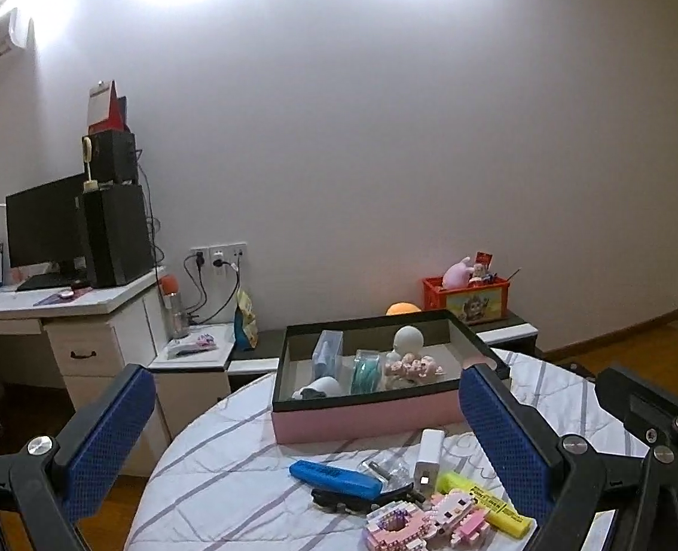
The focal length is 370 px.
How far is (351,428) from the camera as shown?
38.5cm

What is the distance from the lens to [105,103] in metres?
1.066

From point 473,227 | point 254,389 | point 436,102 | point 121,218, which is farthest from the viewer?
point 473,227

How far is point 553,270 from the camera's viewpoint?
1.632m

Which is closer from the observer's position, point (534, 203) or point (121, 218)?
point (121, 218)

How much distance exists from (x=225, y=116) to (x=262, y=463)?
1.374m

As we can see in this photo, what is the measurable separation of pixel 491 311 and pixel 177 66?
65.98 inches

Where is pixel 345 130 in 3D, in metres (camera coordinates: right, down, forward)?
(0.035, -0.584, 1.415)

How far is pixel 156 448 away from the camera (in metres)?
1.116

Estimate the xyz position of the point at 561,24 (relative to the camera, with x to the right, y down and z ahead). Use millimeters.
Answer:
(1244, -1304, 1360)

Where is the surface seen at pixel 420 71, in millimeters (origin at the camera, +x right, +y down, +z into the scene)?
(366, -865, 1383)

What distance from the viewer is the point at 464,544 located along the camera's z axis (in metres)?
0.225

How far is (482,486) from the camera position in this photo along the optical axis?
0.288 metres

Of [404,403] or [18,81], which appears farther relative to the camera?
[18,81]

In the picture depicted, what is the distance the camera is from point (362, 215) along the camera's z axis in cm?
149.4

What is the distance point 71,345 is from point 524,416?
1.285m

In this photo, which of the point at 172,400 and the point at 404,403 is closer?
the point at 404,403

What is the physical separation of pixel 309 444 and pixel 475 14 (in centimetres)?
183.4

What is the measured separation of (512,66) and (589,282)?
1177 mm

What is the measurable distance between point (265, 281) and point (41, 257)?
1.042m

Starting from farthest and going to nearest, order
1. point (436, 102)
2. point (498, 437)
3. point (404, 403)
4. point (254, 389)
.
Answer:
point (436, 102) → point (254, 389) → point (404, 403) → point (498, 437)

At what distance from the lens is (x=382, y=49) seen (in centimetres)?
135.0

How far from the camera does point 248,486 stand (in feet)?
1.025
